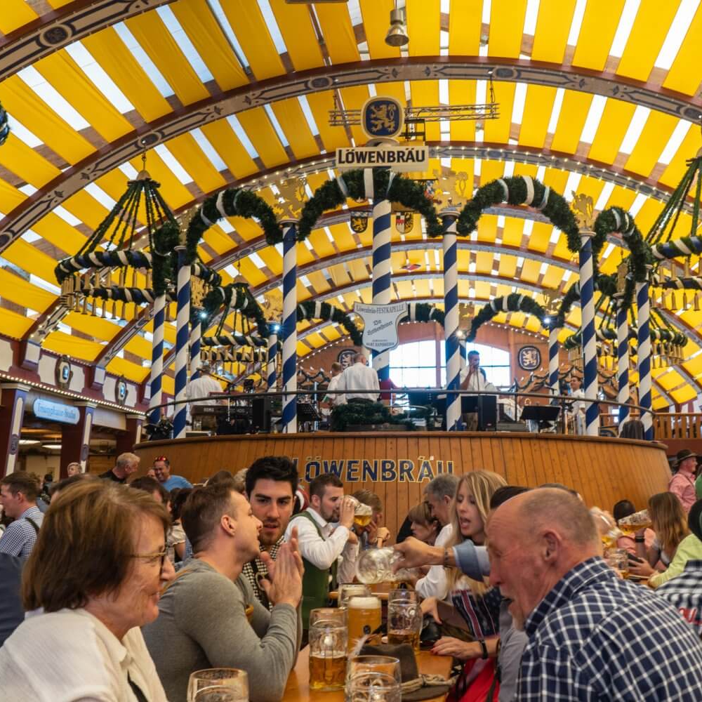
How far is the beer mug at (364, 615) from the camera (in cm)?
220.9
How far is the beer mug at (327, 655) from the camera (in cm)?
191.1
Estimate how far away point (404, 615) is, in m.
2.088
